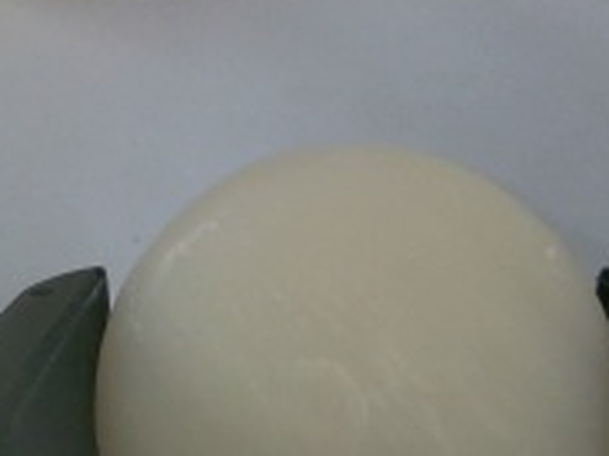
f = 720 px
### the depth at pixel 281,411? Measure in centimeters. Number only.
7.1

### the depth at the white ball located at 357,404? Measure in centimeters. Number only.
7.1

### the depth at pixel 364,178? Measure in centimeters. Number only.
8.3

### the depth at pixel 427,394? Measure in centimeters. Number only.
7.2

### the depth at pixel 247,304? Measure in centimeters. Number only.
7.5

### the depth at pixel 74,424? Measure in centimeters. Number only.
7.8

